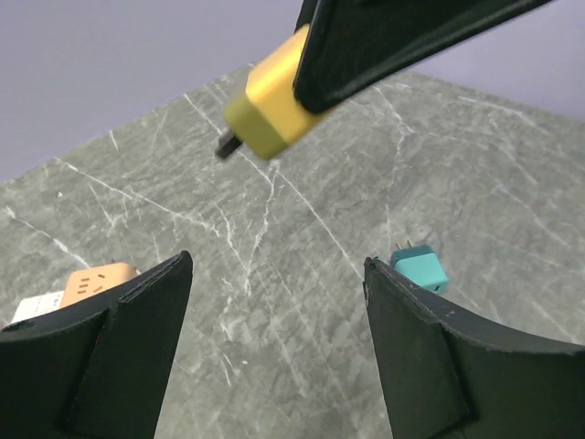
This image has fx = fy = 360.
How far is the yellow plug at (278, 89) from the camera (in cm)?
13.4
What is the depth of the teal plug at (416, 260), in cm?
33.0
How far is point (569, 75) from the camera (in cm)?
53.9
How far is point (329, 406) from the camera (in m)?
0.286
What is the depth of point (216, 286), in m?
0.368
